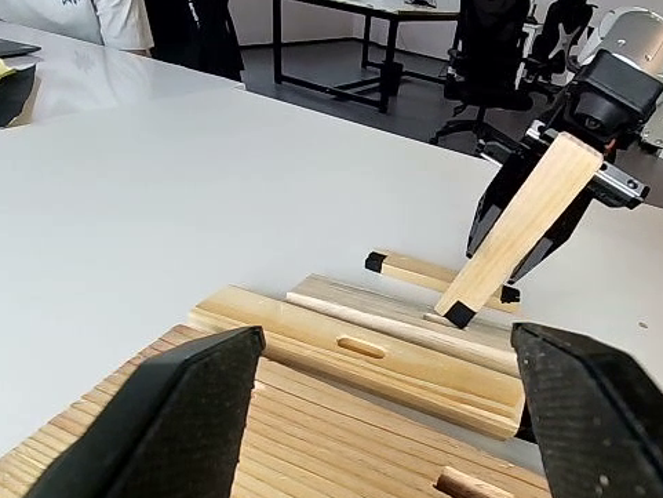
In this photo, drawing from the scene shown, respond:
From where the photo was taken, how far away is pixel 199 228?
0.401 m

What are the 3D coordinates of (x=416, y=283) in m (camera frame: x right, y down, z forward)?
(0.072, 0.029, 0.345)

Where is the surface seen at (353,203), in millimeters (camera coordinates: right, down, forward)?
(25, -49, 471)

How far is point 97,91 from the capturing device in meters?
0.717

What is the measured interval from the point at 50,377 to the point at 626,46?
0.387m

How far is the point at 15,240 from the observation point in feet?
1.186

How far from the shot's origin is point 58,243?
0.363m

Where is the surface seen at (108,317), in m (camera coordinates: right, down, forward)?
(-0.149, 0.048, 0.296)

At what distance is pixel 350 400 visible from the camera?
0.215m

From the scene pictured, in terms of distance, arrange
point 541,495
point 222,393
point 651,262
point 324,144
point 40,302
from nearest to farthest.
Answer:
point 222,393 → point 541,495 → point 40,302 → point 651,262 → point 324,144

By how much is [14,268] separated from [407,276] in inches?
11.57

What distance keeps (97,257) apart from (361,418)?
0.847ft

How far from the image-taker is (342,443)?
0.193m

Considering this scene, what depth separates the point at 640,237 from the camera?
1.522 feet

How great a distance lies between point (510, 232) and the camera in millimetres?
226

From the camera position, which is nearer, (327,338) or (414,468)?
(414,468)

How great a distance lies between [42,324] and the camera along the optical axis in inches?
11.20

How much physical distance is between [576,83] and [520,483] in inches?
7.97

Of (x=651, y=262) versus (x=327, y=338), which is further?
(x=651, y=262)

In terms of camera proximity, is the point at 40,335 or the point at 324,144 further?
the point at 324,144

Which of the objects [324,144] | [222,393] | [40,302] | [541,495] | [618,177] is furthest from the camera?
[324,144]

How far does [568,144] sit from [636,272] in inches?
11.46

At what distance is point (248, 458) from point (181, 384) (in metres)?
0.141
